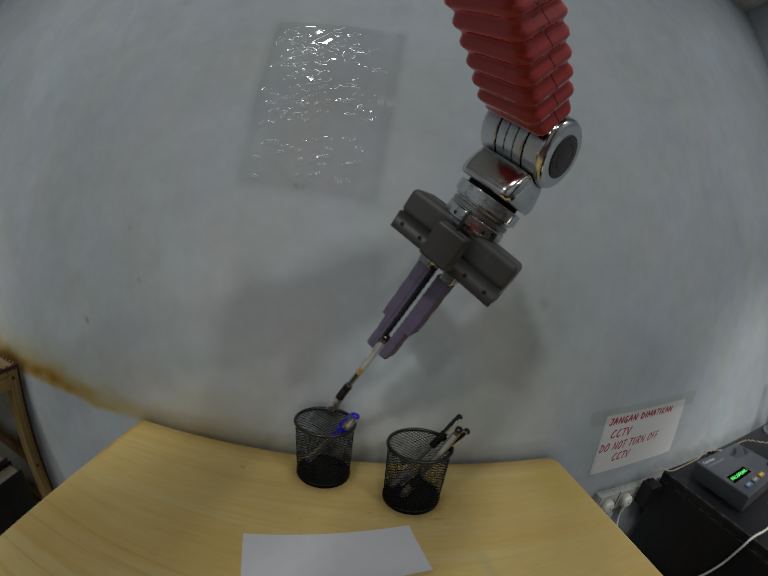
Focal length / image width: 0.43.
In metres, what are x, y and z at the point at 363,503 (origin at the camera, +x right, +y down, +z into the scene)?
(-0.028, 0.293, 0.381)

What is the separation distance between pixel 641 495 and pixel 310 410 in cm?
79.4

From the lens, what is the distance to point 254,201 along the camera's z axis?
1.474 ft

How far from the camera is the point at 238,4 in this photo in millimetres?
409

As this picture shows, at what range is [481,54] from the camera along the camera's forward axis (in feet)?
0.609

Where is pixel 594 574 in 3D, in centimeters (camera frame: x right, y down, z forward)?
(24.6, 33.5, 22.3)

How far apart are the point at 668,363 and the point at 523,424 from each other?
0.389 meters

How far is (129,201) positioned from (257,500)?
0.514 meters

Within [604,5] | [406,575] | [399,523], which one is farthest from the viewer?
[604,5]

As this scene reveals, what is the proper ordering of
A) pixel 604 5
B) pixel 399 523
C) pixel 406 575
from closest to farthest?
1. pixel 406 575
2. pixel 399 523
3. pixel 604 5

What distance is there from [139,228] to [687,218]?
1078 millimetres

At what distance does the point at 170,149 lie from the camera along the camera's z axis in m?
0.431

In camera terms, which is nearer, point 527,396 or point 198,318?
point 198,318

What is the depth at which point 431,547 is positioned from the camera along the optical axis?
304mm

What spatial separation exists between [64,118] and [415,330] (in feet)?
2.743

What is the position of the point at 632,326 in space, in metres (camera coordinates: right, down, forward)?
(0.476, 0.074, 0.504)

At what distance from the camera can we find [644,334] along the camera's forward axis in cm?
50.8

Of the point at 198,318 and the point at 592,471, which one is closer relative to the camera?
the point at 198,318

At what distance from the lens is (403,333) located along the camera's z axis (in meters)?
0.355

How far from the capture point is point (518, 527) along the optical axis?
0.332 meters

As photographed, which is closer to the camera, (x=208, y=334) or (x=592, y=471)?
(x=208, y=334)

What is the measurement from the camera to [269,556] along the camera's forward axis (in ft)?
0.853

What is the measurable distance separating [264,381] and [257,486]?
16.3cm
